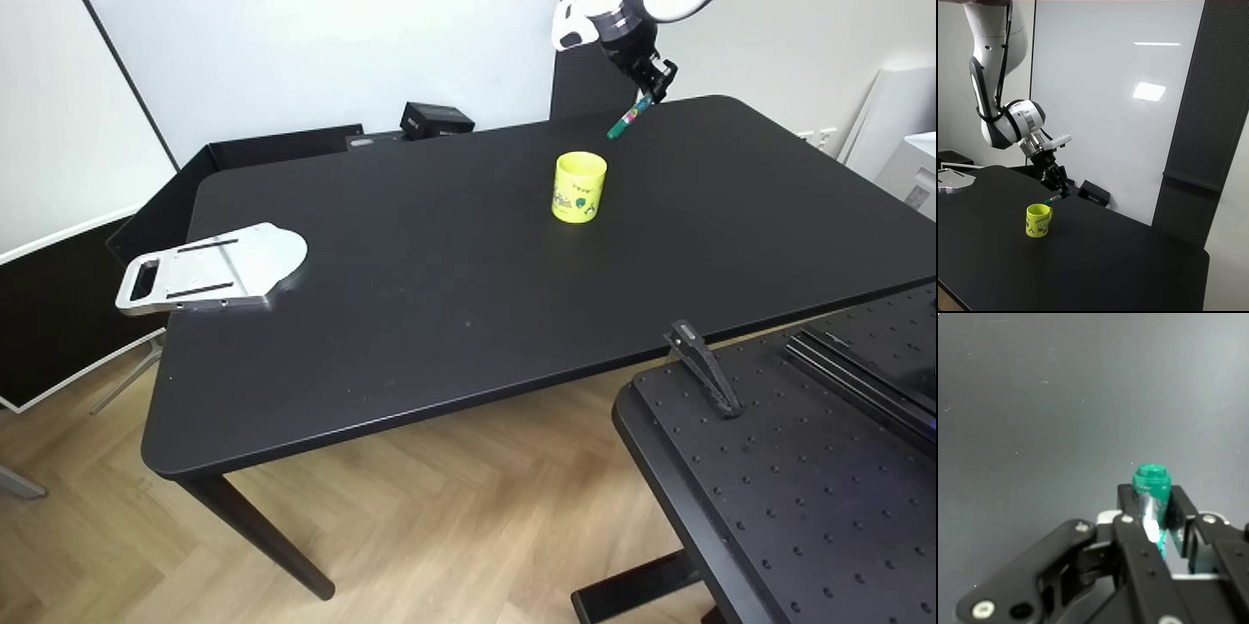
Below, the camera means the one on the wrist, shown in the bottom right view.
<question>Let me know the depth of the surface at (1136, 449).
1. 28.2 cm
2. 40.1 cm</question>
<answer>2. 40.1 cm</answer>
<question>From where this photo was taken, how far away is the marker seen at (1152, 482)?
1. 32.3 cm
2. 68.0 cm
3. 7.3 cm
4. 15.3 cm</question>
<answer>4. 15.3 cm</answer>
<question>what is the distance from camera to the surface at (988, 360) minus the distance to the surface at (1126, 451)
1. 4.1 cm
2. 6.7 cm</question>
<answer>2. 6.7 cm</answer>
